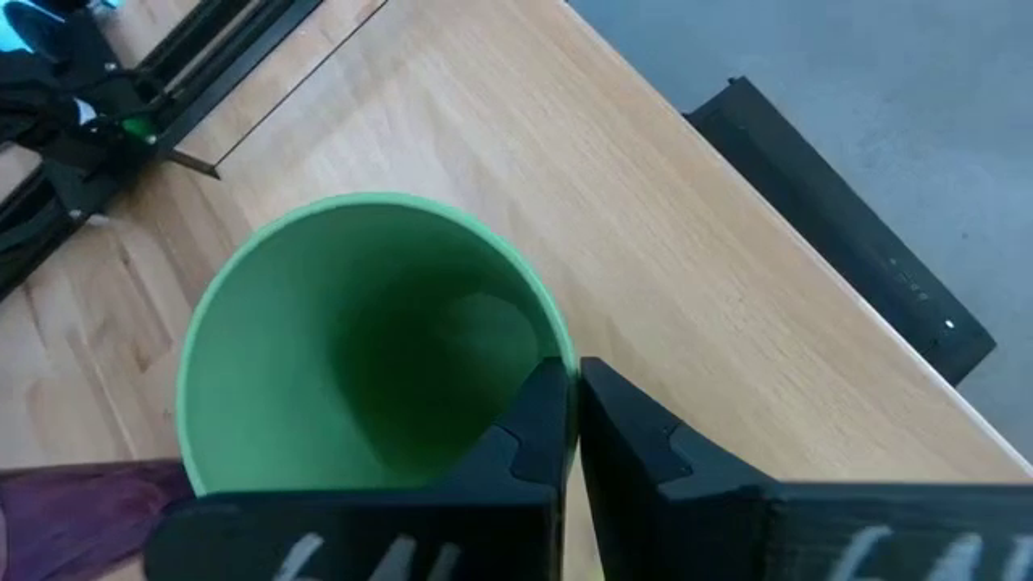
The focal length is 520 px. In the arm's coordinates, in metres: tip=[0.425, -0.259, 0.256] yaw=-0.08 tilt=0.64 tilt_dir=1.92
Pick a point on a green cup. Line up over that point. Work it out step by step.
Green cup: at (375, 331)
Where the gripper would land: (633, 392)
Gap right in the picture ≈ -0.067 m
Gap up in the picture ≈ 0.016 m
Picture right, in the arm's axes = (cos(yaw), sin(yaw)) = (cos(-0.08), sin(-0.08)) = (0.997, -0.080)
Picture up, in the arm's axes = (-sin(yaw), cos(yaw)) = (0.080, 0.997)
Move = gap right × picture right + gap up × picture up = -0.067 × (0.997, -0.080) + 0.016 × (0.080, 0.997) = (-0.066, 0.021) m
Target = tip + move = (0.425, -0.259) + (-0.066, 0.021) = (0.359, -0.238) m
Distance to move = √((-0.066)² + 0.021²) = 0.069 m
Already lined up (within 0.02 m)? 0.069 ≥ 0.02, so no
